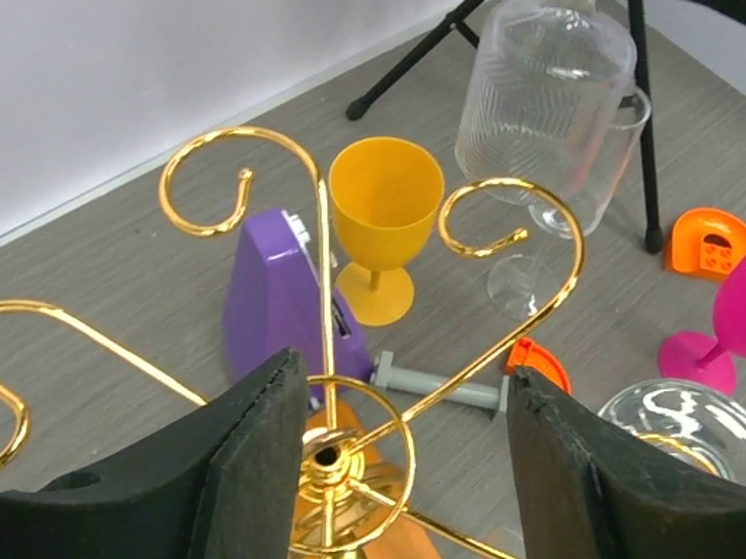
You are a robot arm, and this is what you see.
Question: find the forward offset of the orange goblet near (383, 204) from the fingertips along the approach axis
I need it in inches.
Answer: around 11.5 inches

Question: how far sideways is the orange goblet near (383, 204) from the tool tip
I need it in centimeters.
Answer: 2.5 centimeters left

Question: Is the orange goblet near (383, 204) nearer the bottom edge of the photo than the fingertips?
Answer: nope

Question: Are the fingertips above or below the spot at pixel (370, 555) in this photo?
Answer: above

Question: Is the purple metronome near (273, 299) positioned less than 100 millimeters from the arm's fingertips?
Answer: nope

